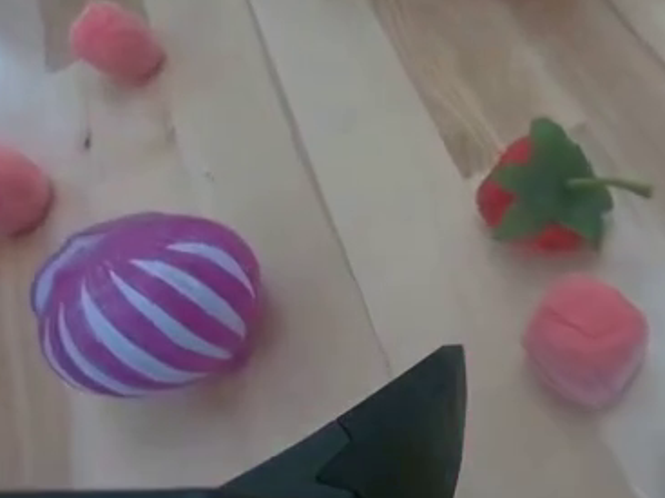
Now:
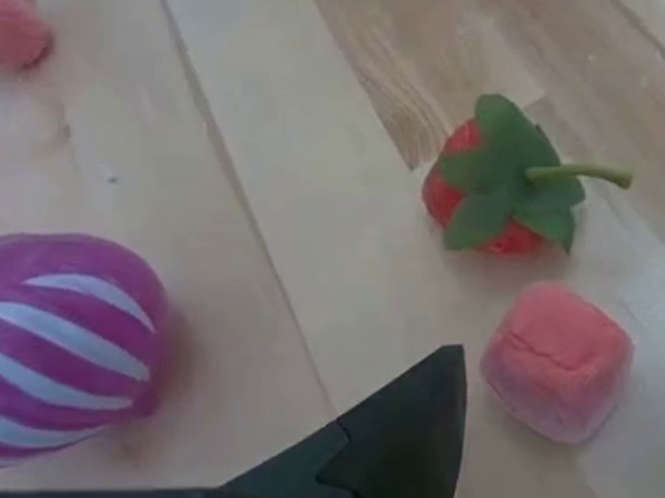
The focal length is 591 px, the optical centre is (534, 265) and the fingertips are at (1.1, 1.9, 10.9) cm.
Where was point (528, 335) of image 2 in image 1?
[564, 310]
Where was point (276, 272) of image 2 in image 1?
[347, 258]
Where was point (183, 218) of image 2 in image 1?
[270, 209]
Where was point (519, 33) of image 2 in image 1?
[562, 68]
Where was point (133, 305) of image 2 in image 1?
[240, 272]
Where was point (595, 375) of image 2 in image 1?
[617, 347]
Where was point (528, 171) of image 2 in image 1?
[567, 182]
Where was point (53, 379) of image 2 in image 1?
[183, 325]
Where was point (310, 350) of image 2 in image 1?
[374, 321]
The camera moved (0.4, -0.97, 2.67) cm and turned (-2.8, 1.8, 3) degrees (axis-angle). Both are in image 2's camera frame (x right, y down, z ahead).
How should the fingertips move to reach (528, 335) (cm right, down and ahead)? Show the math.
Same point in image 1: (564, 310)
Lens distortion: small
With the camera's turn undone = (564, 310) rotated by (2.8, -1.8, -3) degrees = (547, 280)
Shift in y = 280 - 335 = -55 px
Pixels from centre = 280 - 265 = 15 px
Depth = (focal length * move down - pixels from centre * move ahead) / shift = (591 * (-0.97) - 15 * 2.67) / (-55) = (-573.27 - 40.05) / (-55) = -613.32 / (-55) = 11.2 cm
Right of the camera = (x - centre x) * depth / focal length = (528 - 534) * 11.2 / 591 = -0.1 cm
Down from the camera = (y - centre y) * depth / focal length = (335 - 265) * 11.2 / 591 = 1.3 cm
Offset = (right, down, depth) - fingertips = (-0.1, 1.3, 11.2) - (1.1, 1.9, 10.9) = (-1.2, -0.6, 0.3) cm
Would closing now pinch that exact spot? yes
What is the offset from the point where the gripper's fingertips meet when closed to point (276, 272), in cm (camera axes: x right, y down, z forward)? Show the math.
Same point in image 1: (347, 258)
Lens distortion: small
With the camera's turn undone = (347, 258) rotated by (2.8, -1.8, -3) degrees = (325, 239)
Shift in x = 325 - 276 = 49 px
Pixels from centre = 325 - 534 = -209 px
Depth = (focal length * move right - pixels from centre * move ahead) / shift = (591 * 0.4 - (-209) * 2.67) / 49 = (236.4 - (-558.03)) / 49 = 794.43 / 49 = 16.2 cm
Right of the camera = (x - centre x) * depth / focal length = (276 - 534) * 16.2 / 591 = -7.1 cm
Down from the camera = (y - centre y) * depth / focal length = (272 - 265) * 16.2 / 591 = 0.2 cm
Offset = (right, down, depth) - fingertips = (-7.1, 0.2, 16.2) - (1.1, 1.9, 10.9) = (-8.2, -1.7, 5.3) cm
Would closing now pinch that exact spot? no
